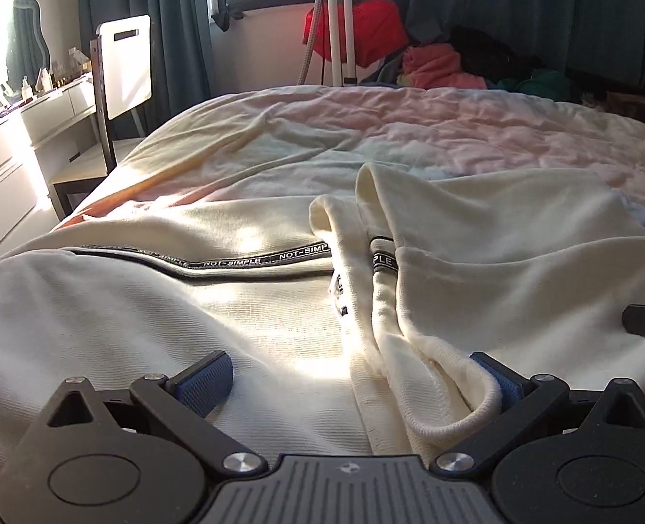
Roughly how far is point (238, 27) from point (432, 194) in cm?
167.0

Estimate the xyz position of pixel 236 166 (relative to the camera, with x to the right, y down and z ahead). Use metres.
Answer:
(-0.103, -0.113, 0.415)

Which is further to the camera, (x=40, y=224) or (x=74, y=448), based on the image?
(x=40, y=224)

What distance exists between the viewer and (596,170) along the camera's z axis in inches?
15.63

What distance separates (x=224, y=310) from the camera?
0.21m

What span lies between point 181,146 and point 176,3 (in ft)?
4.70

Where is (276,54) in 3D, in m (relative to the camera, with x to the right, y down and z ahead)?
(-0.233, -0.982, 1.521)

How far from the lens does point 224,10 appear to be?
1.41 metres

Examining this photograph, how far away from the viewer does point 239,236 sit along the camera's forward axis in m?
0.27

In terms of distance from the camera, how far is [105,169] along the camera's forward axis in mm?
1166

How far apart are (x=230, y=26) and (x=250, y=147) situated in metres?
1.44

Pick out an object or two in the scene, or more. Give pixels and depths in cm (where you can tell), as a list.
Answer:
- cream sweatshirt (259, 320): 20.4 cm
- clothes steamer stand (337, 8)
- white chair (123, 71): 101.7 cm
- white dresser (1, 149)

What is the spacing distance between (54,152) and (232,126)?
4.570 feet

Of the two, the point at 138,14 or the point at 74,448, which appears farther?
the point at 138,14

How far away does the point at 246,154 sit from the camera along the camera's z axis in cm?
43.3

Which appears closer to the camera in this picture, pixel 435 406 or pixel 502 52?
pixel 435 406

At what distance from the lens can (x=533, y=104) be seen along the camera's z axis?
1.870 feet

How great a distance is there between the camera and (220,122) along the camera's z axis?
50.3 centimetres
